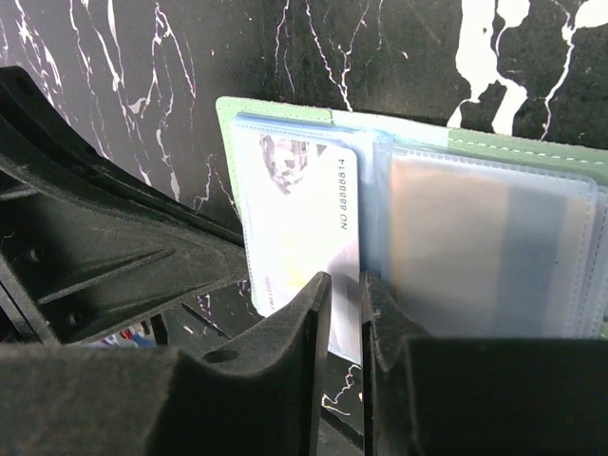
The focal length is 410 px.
| TCP to the white card along tool axis | 1 inch. |
| the white card left/right of gripper | Left. |
